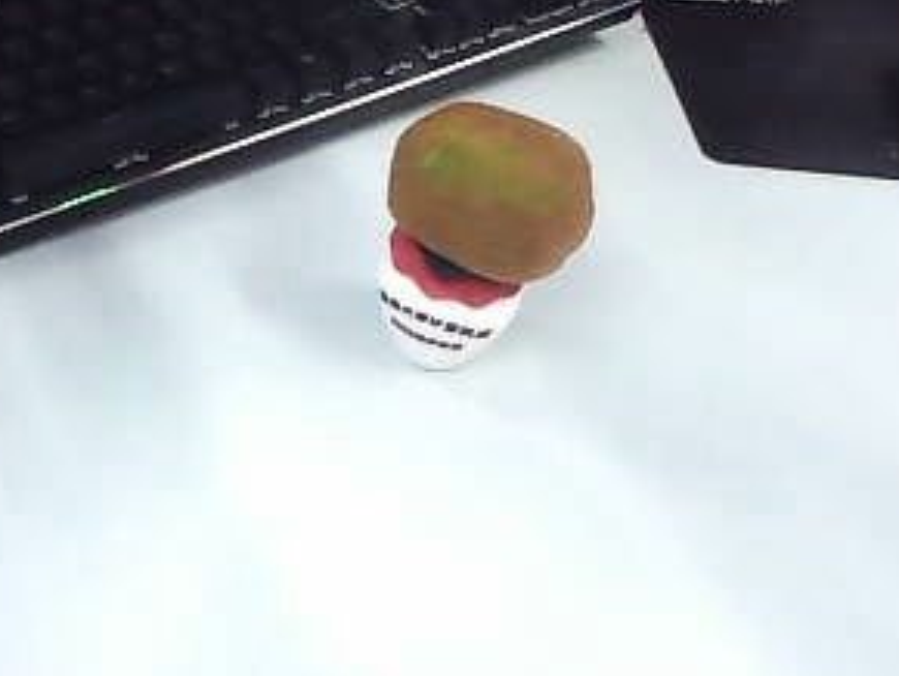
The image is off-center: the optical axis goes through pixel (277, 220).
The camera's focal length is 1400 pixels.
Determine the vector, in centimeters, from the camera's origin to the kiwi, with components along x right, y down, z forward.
[6.8, -1.2, 45.7]
